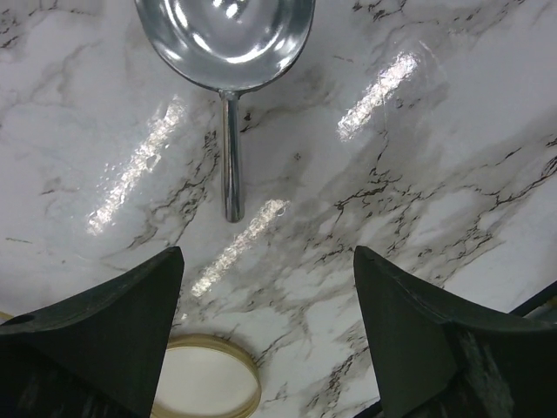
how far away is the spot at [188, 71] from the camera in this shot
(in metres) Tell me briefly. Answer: Close to 0.127 m.
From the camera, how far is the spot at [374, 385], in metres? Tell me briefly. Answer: I'd say 0.244 m.
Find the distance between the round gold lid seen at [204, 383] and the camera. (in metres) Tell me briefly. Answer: It's 0.236 m away.
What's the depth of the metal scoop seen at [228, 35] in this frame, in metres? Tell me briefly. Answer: It's roughly 0.130 m from the lens.
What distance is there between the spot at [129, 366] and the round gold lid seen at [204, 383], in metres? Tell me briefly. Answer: ~0.158 m
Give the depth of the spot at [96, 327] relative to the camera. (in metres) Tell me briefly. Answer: About 0.080 m from the camera.
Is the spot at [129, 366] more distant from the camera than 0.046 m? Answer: Yep
